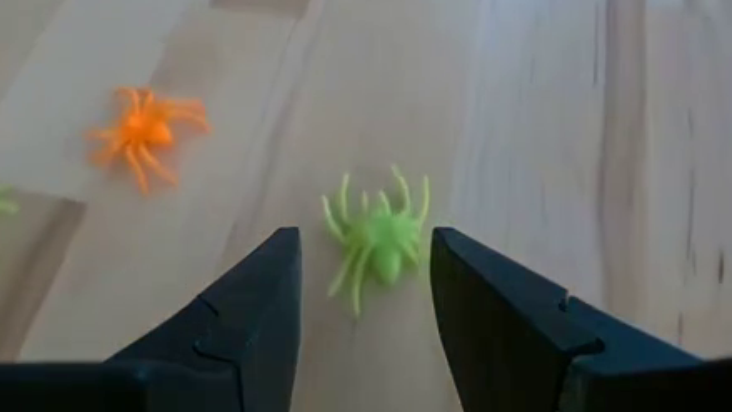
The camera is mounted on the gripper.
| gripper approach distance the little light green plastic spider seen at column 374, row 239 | 1.5 centimeters. |
